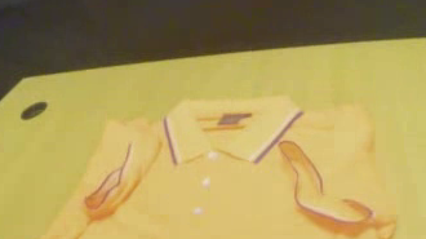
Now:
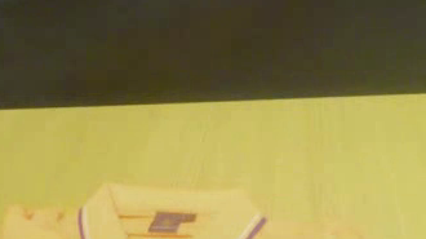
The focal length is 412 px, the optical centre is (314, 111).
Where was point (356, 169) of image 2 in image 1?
[368, 84]
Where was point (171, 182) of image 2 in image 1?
[232, 99]
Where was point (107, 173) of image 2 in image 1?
[183, 98]
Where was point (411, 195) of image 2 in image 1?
[407, 98]
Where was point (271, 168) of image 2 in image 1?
[306, 86]
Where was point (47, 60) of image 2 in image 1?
[125, 26]
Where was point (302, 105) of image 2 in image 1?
[329, 49]
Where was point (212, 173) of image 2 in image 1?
[263, 91]
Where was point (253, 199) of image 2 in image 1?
[294, 104]
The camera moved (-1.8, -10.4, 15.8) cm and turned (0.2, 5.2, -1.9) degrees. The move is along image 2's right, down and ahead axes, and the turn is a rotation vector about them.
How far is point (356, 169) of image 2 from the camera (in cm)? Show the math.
Same point in image 1: (368, 84)
Lens distortion: too large to triangulate
Depth by eye ≈ 40.7 cm
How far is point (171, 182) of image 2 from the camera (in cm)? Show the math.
Same point in image 1: (232, 99)
Lens distortion: too large to triangulate
Depth by eye ≈ 39.5 cm
